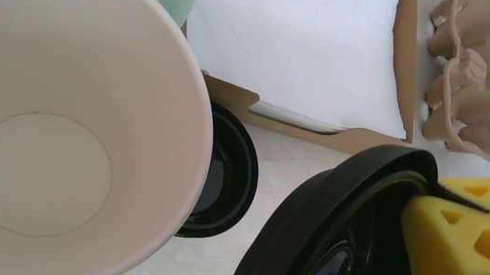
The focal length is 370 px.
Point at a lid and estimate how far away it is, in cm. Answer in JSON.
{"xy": [229, 191], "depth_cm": 25.4}
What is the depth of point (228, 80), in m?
0.233
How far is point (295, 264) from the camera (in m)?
0.074
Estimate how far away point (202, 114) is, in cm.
10.4
